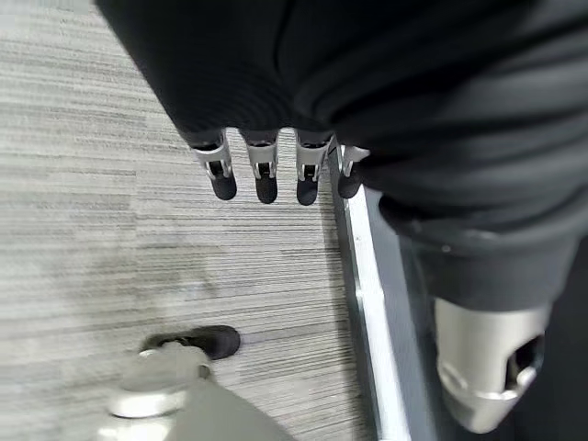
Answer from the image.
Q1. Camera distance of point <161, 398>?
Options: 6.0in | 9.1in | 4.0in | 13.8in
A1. 9.1in

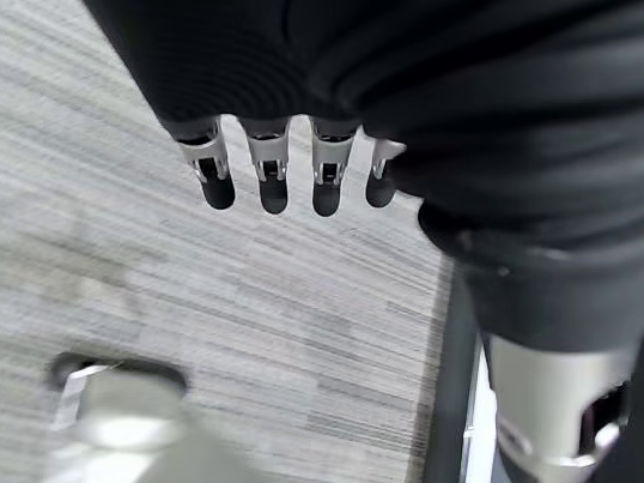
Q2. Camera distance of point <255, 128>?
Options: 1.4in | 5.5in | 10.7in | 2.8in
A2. 5.5in

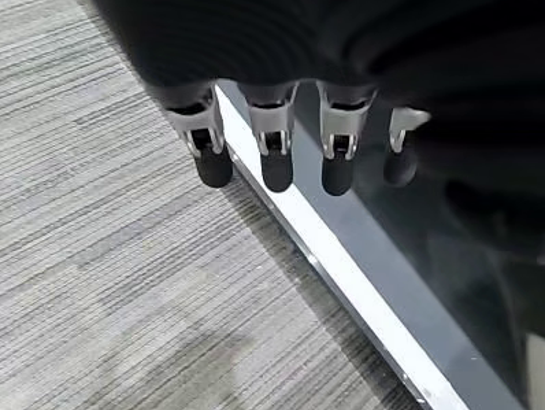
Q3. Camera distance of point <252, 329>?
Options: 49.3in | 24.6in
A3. 24.6in

